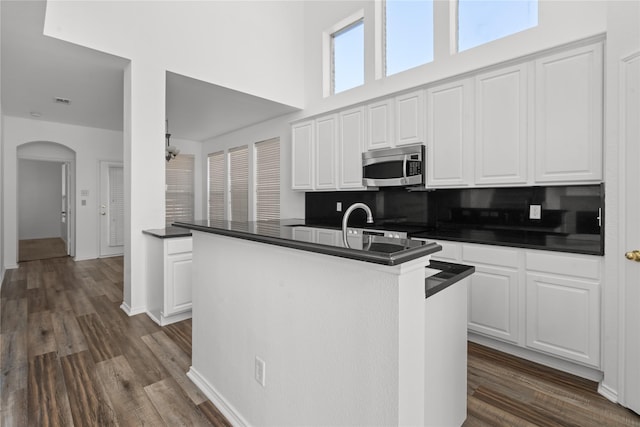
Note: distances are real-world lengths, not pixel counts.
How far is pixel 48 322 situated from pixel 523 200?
177 inches

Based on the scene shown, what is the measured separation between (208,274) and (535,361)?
2374mm

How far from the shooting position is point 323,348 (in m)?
1.16

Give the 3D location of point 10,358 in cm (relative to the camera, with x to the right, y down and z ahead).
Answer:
(-222, 104, 229)

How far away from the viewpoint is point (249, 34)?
4211 millimetres

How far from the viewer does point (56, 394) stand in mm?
1877

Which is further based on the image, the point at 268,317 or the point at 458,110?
the point at 458,110

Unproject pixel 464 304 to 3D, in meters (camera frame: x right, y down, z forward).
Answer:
(0.67, 0.42, 1.48)

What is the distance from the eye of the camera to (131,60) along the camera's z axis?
3.20m

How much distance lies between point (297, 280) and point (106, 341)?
2.26 m

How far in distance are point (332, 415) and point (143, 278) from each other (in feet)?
9.25

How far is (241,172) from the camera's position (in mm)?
6441

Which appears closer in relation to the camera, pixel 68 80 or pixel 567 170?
pixel 567 170

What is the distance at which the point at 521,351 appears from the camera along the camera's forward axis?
2387 millimetres

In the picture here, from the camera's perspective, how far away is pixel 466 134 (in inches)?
116

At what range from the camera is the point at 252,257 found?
58.6 inches

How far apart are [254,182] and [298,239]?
510 cm

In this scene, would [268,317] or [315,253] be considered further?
[268,317]

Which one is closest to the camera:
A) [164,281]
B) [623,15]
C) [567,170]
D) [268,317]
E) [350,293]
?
[350,293]

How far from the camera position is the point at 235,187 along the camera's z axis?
6.64m

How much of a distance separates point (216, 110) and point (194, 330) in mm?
3955

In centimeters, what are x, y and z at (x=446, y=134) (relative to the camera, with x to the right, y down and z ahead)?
(122, -76, 308)

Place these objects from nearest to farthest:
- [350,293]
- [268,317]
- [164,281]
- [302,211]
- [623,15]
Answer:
[350,293] → [268,317] → [623,15] → [164,281] → [302,211]
